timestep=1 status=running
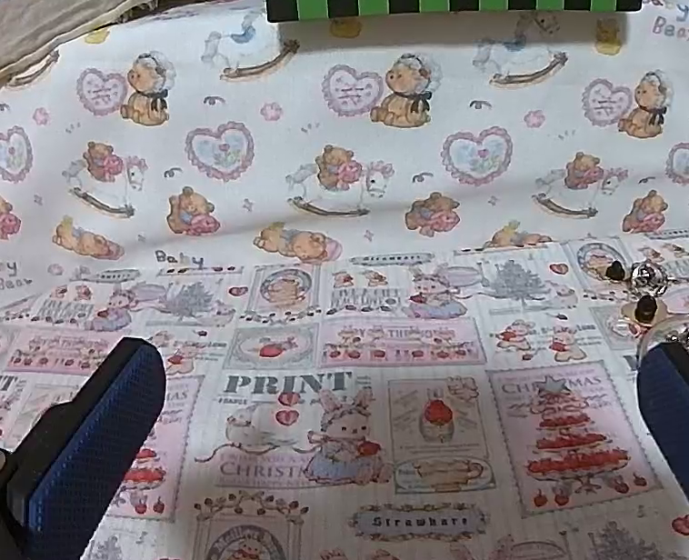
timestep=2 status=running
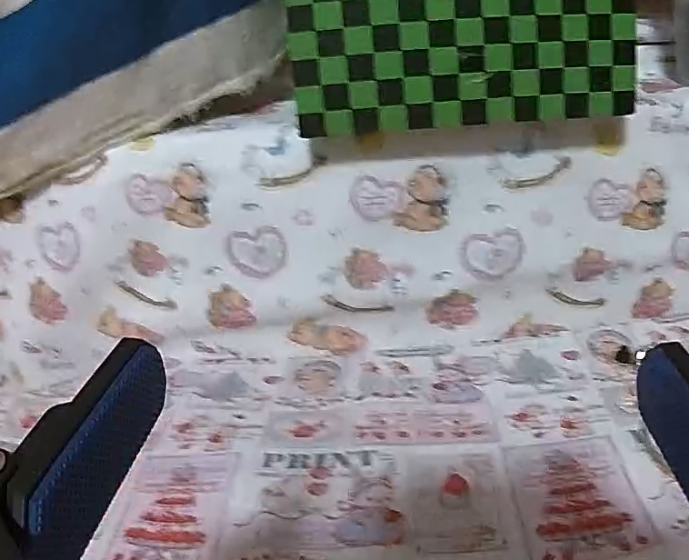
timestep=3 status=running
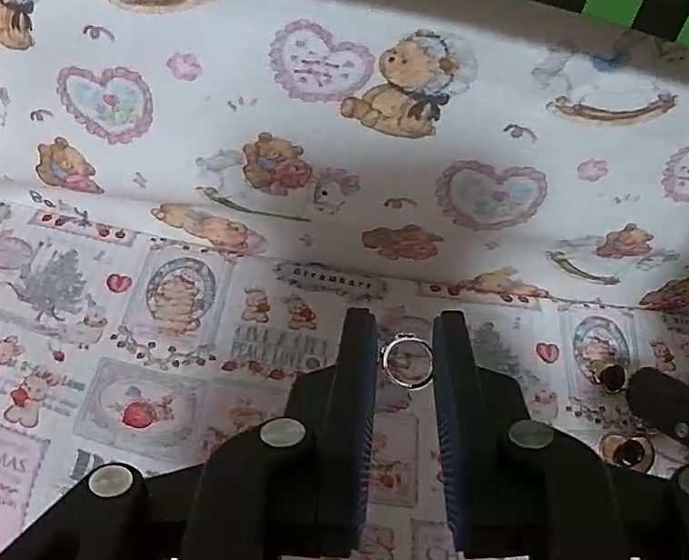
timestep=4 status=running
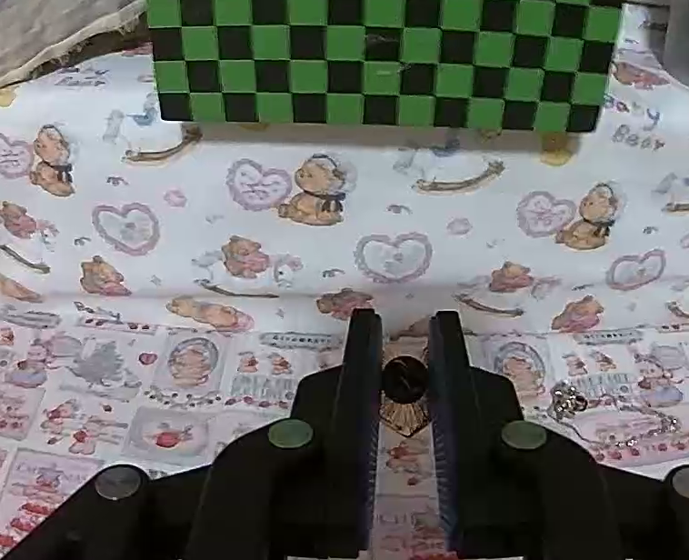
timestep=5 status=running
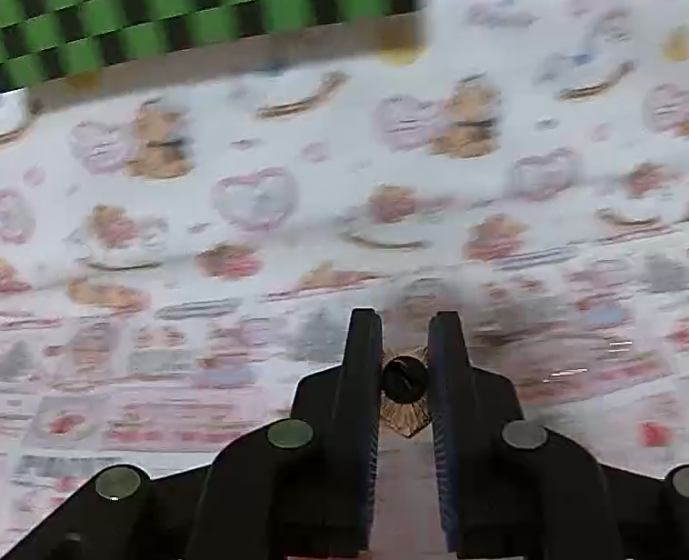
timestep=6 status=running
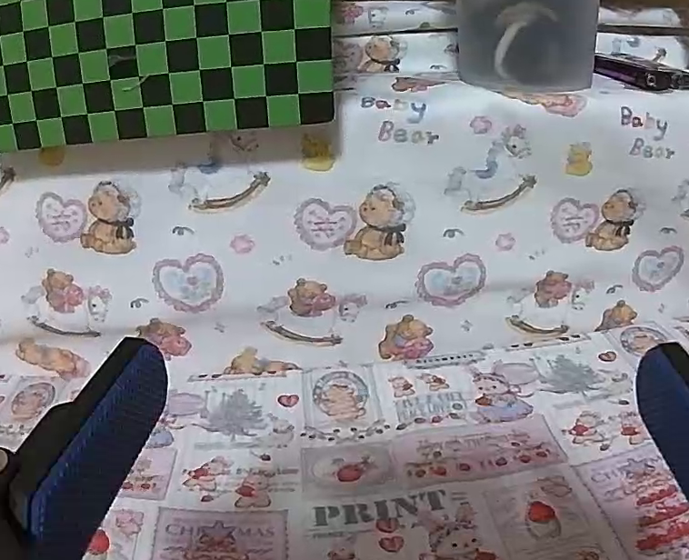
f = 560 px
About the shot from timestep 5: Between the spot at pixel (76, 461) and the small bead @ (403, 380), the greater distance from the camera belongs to the spot at pixel (76, 461).
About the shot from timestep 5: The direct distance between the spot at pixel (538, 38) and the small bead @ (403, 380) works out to sixteen centimetres.
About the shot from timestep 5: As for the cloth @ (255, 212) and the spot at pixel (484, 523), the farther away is the cloth @ (255, 212).
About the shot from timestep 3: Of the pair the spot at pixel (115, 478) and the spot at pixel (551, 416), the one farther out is the spot at pixel (551, 416).
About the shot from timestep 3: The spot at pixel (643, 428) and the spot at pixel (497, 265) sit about nine centimetres from each other.
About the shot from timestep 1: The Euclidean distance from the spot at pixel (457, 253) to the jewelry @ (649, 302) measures eleven centimetres.
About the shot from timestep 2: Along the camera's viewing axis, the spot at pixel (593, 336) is thirty-two centimetres out.
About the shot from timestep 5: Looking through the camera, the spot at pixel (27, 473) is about twenty-one centimetres away.
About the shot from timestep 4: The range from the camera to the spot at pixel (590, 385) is twenty-seven centimetres.
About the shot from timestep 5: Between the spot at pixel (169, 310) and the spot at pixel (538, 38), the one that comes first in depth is the spot at pixel (538, 38).
